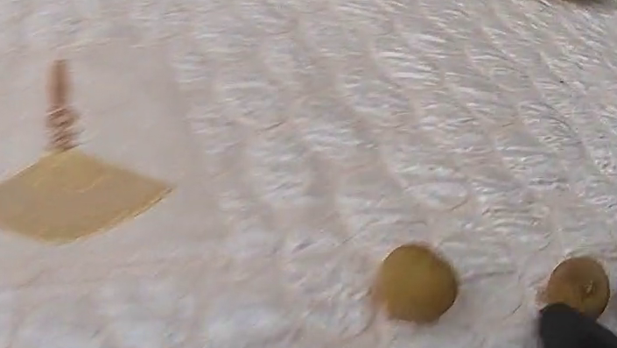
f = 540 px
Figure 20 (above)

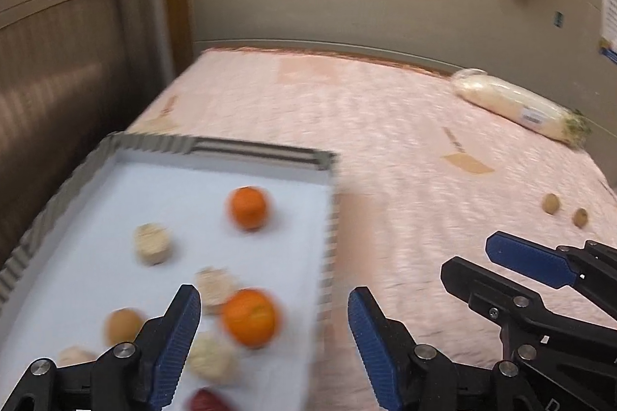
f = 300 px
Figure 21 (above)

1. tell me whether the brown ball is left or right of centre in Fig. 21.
Left
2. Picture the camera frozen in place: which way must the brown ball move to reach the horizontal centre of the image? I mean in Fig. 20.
Left
